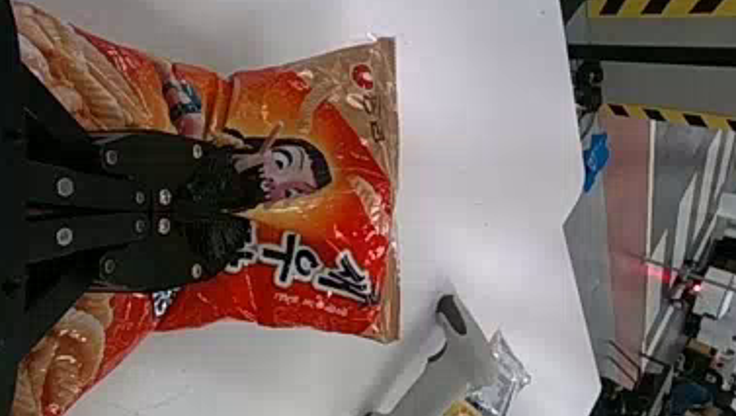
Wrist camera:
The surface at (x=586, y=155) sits 2.41 m from the camera.
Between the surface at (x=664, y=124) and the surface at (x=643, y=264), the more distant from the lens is the surface at (x=643, y=264).
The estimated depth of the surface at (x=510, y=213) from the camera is 0.51 m.
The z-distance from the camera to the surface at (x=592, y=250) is 3.26 m.
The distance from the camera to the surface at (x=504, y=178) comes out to 0.48 m.
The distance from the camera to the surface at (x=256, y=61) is 0.25 m.
